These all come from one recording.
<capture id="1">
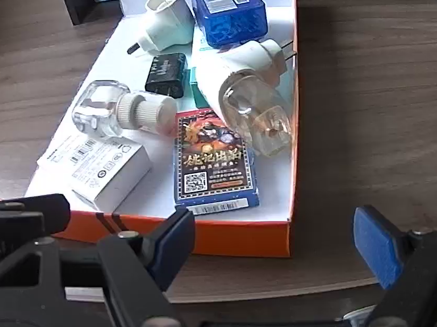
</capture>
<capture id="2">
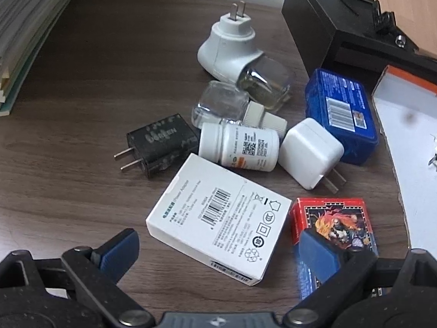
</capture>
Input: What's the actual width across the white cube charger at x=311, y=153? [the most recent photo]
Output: around 0.042 m
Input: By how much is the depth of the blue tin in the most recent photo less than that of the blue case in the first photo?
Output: 0.108 m
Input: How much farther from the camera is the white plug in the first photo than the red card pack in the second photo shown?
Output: 0.193 m
